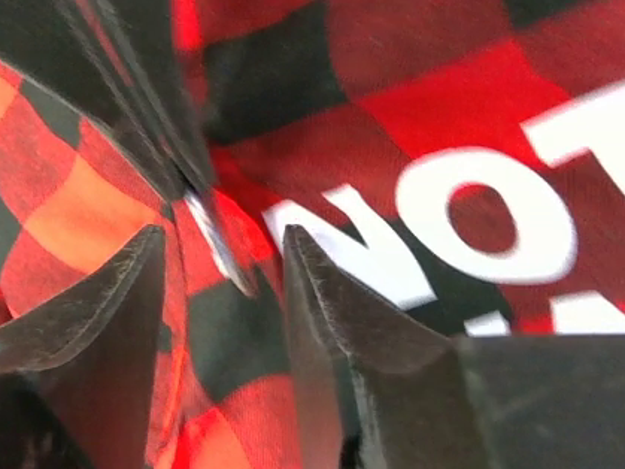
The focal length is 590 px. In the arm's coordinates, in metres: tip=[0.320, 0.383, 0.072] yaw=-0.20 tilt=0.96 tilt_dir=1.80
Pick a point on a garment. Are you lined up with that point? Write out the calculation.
Garment: pixel (440, 0)
Going straight down, the gripper lands at: (272, 226)
Offset right in the image ≈ 0.047 m
Offset up in the image ≈ 0.061 m
Image right, in the arm's axes = (cos(yaw), sin(yaw)) = (cos(-0.20), sin(-0.20)) = (0.980, -0.199)
Image up, in the arm's axes = (-sin(yaw), cos(yaw)) = (0.199, 0.980)
Move = offset right × image right + offset up × image up = 0.047 × (0.980, -0.199) + 0.061 × (0.199, 0.980) = (0.058, 0.050) m
New position = tip + move = (0.320, 0.383) + (0.058, 0.050) = (0.378, 0.433) m
Distance to move = √(0.058² + 0.050²) = 0.077 m
Lined up (within 0.02 m)? 0.077 ≥ 0.02, so no
